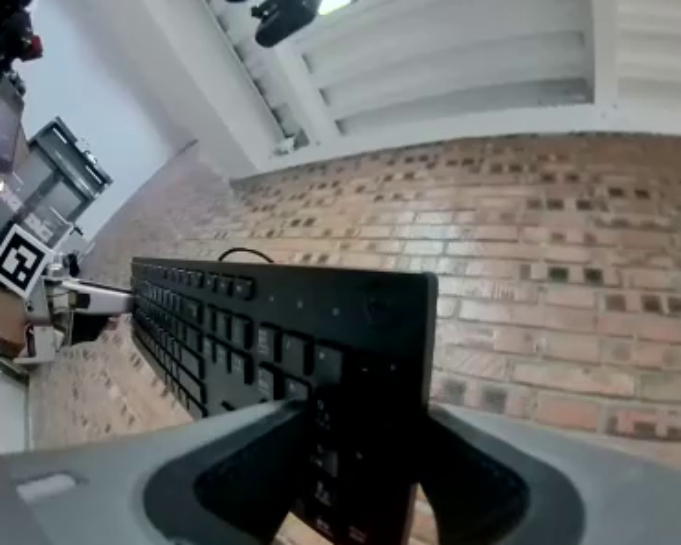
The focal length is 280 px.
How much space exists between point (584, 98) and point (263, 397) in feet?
5.737

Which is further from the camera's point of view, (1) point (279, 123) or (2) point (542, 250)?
(1) point (279, 123)

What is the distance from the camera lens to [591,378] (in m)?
0.367

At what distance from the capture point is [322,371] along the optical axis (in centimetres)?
10.6

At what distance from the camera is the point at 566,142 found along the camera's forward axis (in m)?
0.750

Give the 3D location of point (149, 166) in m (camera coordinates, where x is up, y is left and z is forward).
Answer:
(2.355, 4.306, 5.393)

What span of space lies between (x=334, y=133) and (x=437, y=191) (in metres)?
1.198

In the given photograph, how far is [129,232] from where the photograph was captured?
2.780 m

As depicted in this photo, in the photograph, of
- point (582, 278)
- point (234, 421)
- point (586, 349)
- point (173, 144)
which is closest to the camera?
point (234, 421)

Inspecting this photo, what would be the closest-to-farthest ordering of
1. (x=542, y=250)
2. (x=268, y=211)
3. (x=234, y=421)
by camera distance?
(x=234, y=421), (x=542, y=250), (x=268, y=211)

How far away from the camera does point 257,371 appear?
0.128 metres

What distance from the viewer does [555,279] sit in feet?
1.681

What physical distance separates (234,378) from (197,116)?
2.090 metres

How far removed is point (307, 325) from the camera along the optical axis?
0.112 meters

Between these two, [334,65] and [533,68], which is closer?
[533,68]

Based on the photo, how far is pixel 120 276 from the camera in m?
1.931

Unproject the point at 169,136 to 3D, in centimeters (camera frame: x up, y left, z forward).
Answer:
(315.0, 404.1, 562.9)

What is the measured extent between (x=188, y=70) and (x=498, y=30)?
5.627 feet

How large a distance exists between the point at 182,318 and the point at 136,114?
7.401 m

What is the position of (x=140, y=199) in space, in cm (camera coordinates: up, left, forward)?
(119.3, 331.3, 400.9)

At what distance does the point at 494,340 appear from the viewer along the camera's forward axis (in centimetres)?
50.4

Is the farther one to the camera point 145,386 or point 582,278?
point 145,386

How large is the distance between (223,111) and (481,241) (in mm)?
1749
